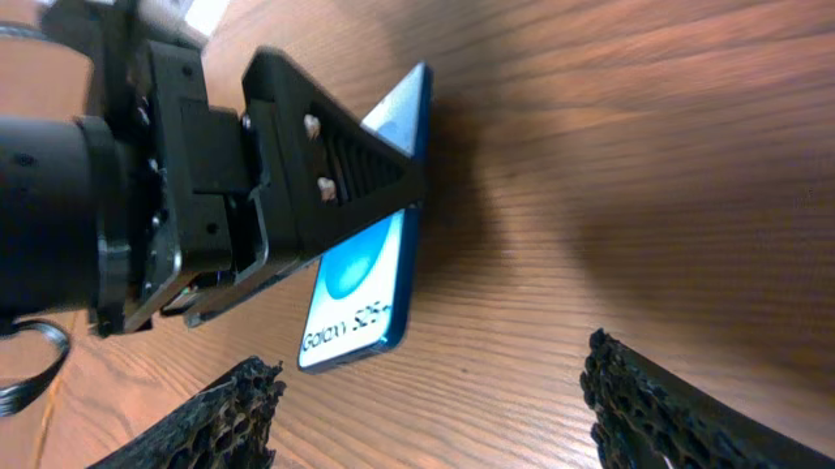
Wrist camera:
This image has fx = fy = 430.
side offset from the gripper to the phone:
Left 2 centimeters
fingertip approach offset of the phone:
6 centimeters
